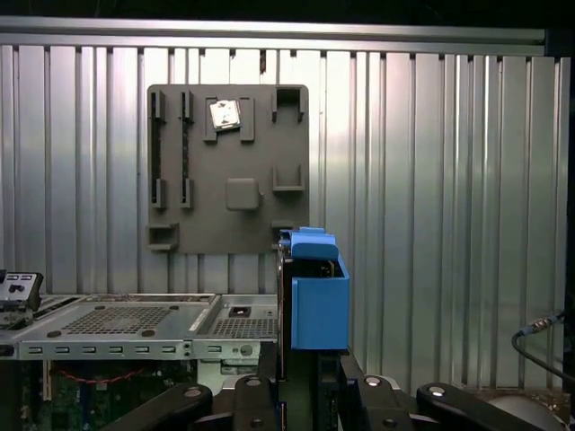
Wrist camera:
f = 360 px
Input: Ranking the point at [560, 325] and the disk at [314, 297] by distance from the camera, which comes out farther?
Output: The point at [560, 325]
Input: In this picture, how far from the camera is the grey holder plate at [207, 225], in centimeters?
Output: Approx. 46.1 centimeters
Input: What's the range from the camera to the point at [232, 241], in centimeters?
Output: Approx. 46.3 centimeters
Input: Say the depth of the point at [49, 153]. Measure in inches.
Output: Approx. 18.2 inches
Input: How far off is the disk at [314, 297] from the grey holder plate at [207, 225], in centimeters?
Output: Approx. 35.8 centimeters
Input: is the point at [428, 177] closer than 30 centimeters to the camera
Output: Nope
